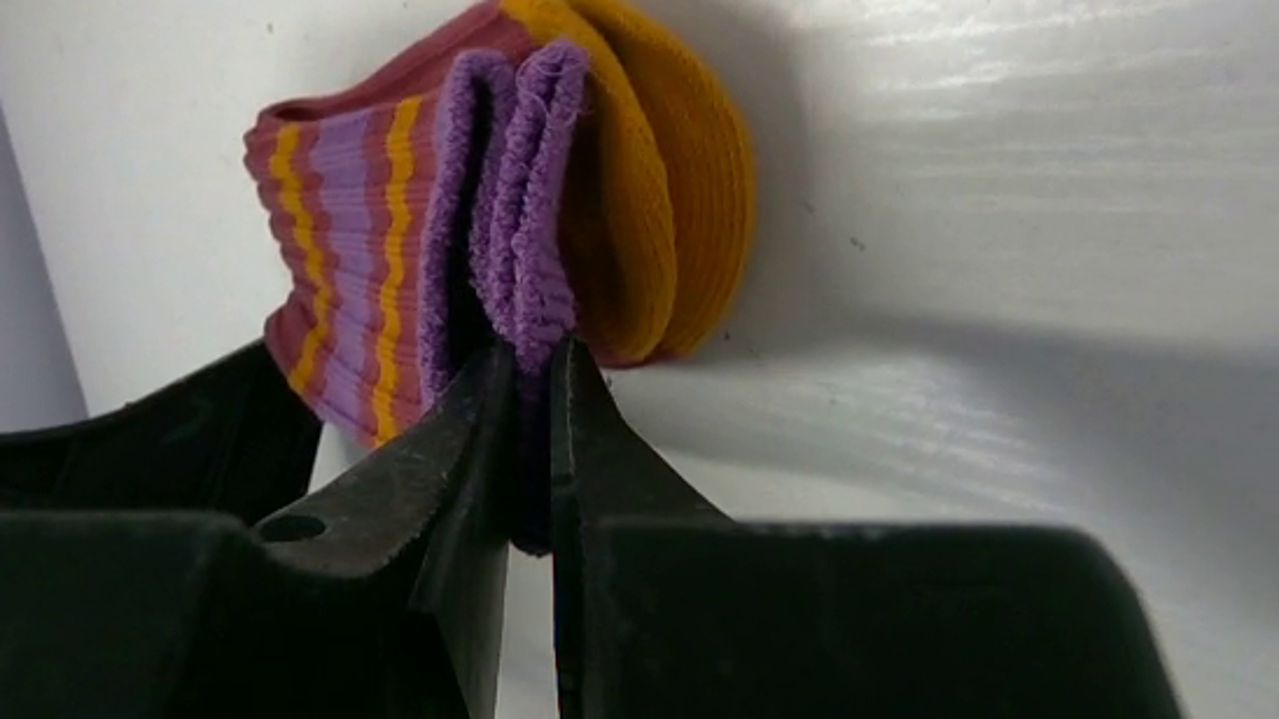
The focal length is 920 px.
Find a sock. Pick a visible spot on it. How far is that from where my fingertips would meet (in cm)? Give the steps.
Where the fingertips would meet: at (537, 361), depth ~ 14.9 cm
Sock: at (699, 129), depth ~ 14.8 cm
Forward = object depth - fingertip depth = 14.8 - 14.9 = -0.1 cm
Right of the fingertips ~ 2.6 cm
Down from the fingertips ~ -3.7 cm
Total distance = sqrt(forward**2 + right**2 + down**2) = sqrt((-0.1)**2 + 2.6**2 + (-3.7)**2) = 4.5 cm
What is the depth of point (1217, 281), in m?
0.112
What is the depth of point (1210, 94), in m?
0.107
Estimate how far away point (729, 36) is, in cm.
15.8
